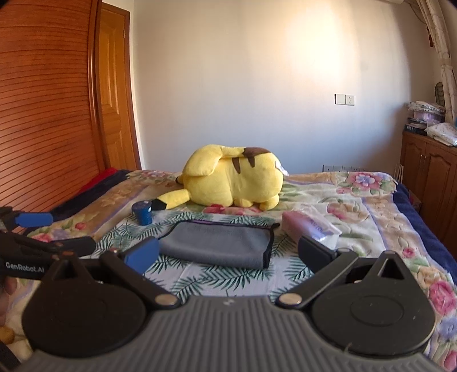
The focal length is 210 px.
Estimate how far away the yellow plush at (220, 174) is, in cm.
78.3
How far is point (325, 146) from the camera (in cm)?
159.1
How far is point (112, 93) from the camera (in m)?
1.548
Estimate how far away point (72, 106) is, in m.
0.742
